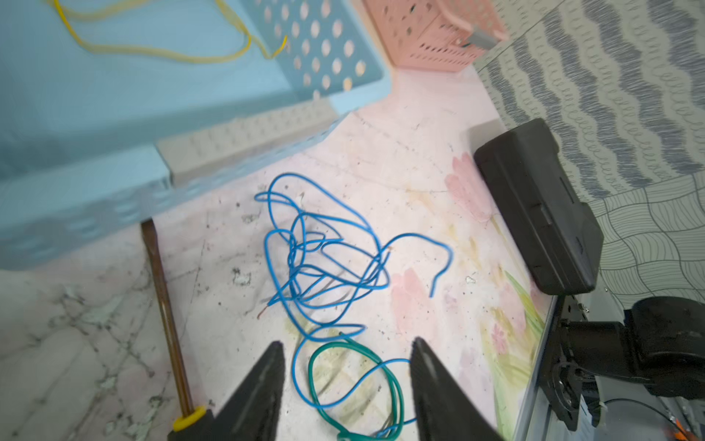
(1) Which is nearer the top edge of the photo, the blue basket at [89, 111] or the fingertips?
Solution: The blue basket at [89, 111] is closer to the top edge than the fingertips.
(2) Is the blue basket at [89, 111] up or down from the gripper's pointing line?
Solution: Go up.
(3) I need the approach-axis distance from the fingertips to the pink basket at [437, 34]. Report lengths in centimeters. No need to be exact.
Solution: 29 cm along the approach axis.
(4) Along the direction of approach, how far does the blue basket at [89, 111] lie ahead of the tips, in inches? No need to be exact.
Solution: 3 in or so.
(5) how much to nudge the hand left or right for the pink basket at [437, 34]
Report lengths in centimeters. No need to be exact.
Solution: About 11 cm to the right, I think.
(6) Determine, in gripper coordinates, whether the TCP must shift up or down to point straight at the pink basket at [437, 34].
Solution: It's up in the gripper's frame.
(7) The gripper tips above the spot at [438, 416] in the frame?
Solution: Yes.
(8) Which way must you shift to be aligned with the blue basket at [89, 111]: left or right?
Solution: Going by the photo, left.
